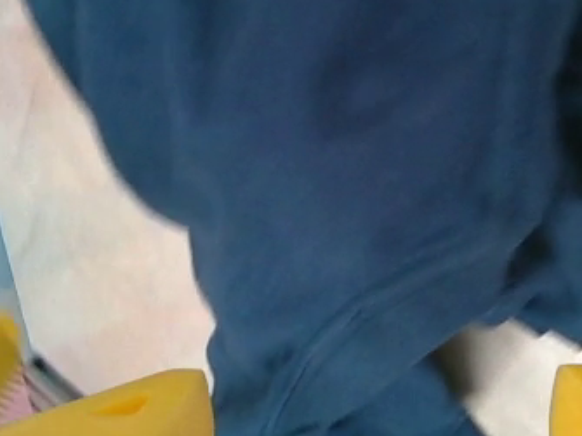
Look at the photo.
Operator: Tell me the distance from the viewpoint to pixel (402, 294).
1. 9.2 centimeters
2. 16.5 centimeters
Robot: 2
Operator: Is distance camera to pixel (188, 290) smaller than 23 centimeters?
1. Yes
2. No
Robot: 2
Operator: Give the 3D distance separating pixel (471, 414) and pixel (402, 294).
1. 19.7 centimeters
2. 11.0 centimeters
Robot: 2
